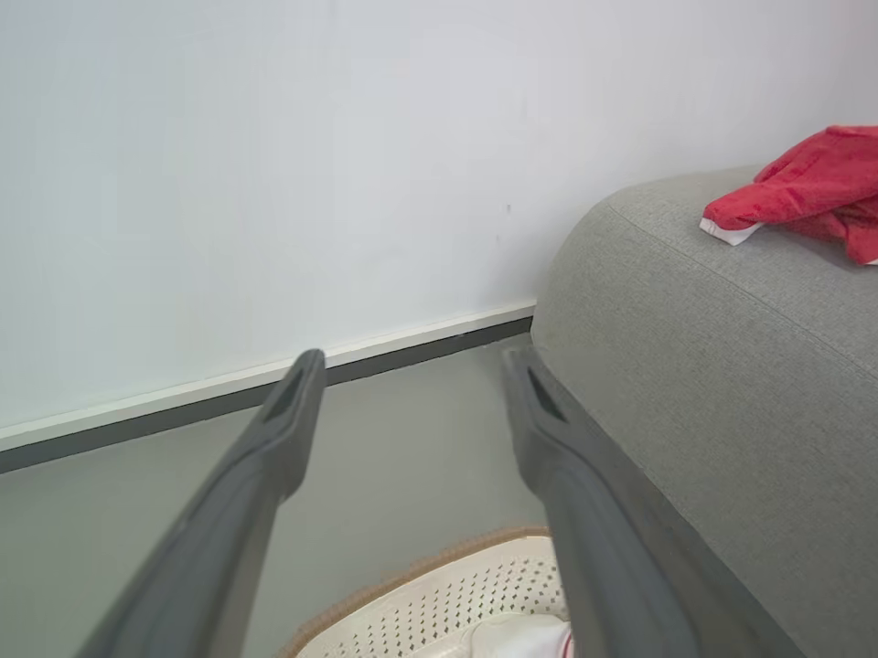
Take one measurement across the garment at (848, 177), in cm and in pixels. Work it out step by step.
Physical size ≈ 9.0 cm
Edges: (839, 241), (856, 127)
Size in the image = √((856 - 839)² + (241 - 127)²) = 115 px
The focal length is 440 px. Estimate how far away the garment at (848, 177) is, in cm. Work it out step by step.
Distance from the camera = focal length × physical size / size in the image = 440 × 9.0 / 115 = 34.4 cm
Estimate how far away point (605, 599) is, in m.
0.07
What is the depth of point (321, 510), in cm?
53.7
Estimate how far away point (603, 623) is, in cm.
6.7
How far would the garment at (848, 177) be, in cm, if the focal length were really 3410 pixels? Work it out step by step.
Distance from the camera = focal length × physical size / size in the image = 3410 × 9.0 / 115 = 266.9 cm
